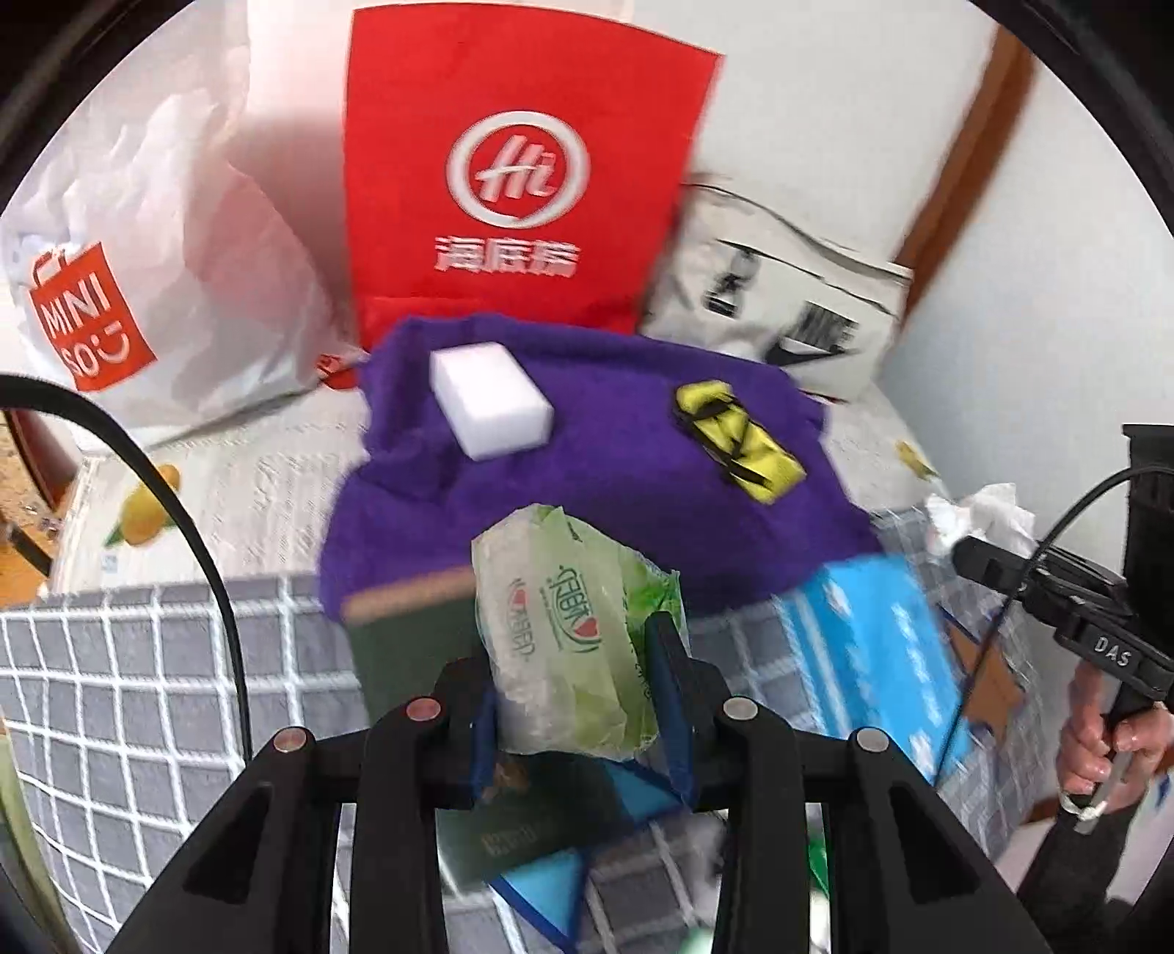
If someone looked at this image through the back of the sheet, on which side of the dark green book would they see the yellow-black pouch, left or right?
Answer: left
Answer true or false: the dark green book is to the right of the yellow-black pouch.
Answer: false
